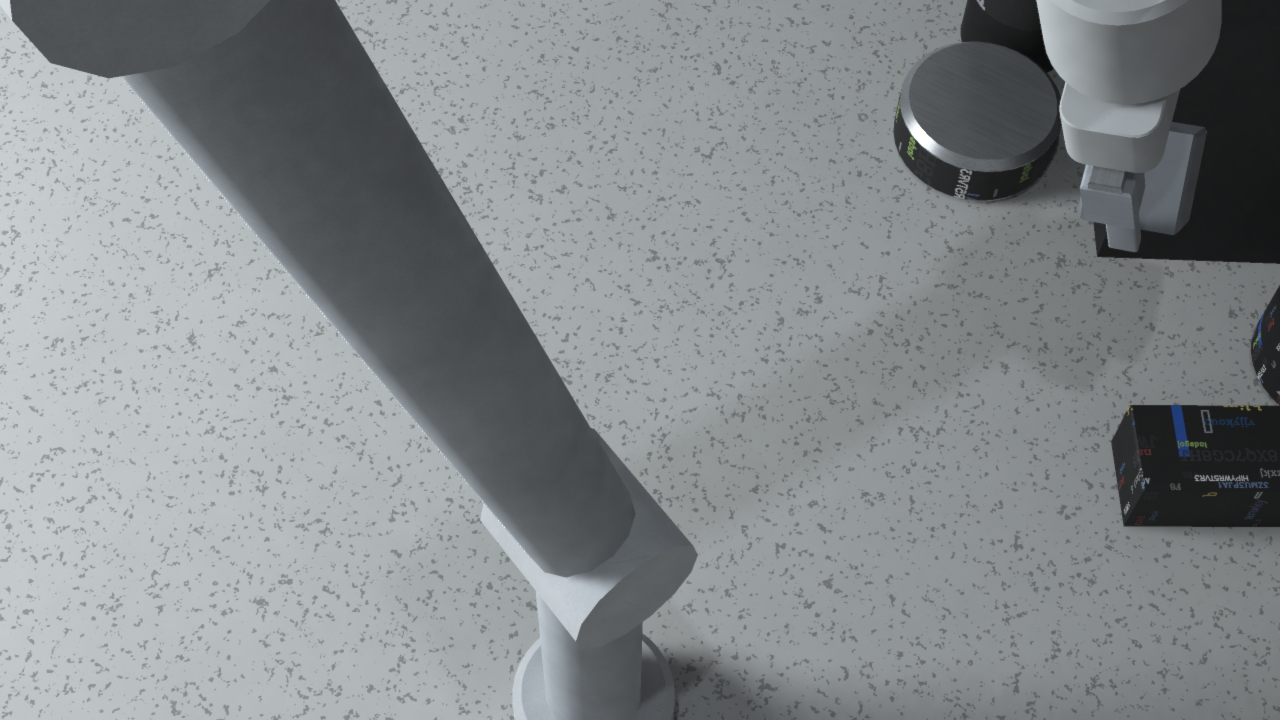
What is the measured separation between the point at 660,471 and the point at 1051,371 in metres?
0.20

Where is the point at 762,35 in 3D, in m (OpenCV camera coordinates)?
(0.068, -0.180, 1.016)

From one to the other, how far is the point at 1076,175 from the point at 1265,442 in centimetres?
19.3

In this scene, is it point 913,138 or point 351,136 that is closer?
point 351,136

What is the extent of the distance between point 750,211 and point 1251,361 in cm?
26.3

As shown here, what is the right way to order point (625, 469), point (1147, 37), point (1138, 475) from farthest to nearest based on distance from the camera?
point (1138, 475), point (625, 469), point (1147, 37)

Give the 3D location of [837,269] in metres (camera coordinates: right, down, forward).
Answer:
(0.101, -0.046, 0.939)

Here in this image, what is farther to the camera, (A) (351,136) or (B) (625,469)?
(B) (625,469)

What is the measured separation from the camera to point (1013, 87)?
955 mm

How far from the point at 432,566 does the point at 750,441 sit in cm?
16.4

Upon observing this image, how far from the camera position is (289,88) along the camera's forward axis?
0.33m

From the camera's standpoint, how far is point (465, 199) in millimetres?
958

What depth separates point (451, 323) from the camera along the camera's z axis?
434 mm

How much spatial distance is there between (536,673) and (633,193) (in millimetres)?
284

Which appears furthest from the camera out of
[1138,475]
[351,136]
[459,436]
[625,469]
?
[1138,475]

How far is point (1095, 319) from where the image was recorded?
92.5cm

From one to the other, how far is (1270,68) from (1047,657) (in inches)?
11.08

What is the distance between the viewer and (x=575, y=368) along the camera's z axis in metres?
0.91

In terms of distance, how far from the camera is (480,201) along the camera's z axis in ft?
3.14

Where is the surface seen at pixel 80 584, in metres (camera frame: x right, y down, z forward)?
(-0.259, 0.104, 0.847)

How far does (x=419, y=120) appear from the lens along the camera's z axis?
98.4 cm

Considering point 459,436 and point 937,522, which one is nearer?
point 459,436

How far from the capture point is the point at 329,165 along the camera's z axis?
358 millimetres
